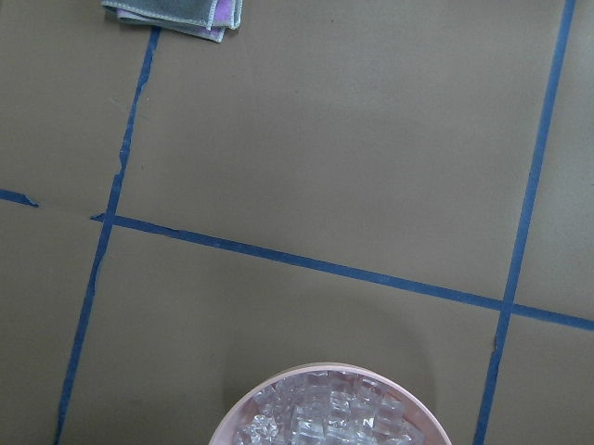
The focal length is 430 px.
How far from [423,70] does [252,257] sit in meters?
0.253

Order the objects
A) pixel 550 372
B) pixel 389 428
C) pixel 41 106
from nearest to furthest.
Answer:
pixel 389 428 < pixel 550 372 < pixel 41 106

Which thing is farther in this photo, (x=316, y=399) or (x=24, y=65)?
(x=24, y=65)

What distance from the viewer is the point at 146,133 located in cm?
43.6

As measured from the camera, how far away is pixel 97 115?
43.8 cm

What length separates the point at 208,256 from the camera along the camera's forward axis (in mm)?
429

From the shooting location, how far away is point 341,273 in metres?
0.423

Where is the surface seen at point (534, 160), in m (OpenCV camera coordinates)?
(0.232, -0.059, 0.422)

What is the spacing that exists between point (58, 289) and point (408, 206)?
361 millimetres

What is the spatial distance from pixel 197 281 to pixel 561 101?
0.402 meters

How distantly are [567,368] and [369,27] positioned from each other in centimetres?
38.7

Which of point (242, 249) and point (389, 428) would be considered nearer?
point (389, 428)

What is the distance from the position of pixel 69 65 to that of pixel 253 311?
1.036ft

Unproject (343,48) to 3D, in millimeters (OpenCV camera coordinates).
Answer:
(46, -174, 432)

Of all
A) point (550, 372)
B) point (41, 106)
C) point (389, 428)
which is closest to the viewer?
point (389, 428)

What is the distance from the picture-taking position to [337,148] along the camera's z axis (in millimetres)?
429

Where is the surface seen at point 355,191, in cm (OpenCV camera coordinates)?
(5.7, -2.9, 42.7)

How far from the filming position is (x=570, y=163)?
42.1 centimetres

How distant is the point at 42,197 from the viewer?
1.433ft

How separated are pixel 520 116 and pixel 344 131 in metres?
0.174

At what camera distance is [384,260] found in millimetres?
423

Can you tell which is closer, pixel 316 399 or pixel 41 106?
pixel 316 399

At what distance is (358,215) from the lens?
0.425 meters
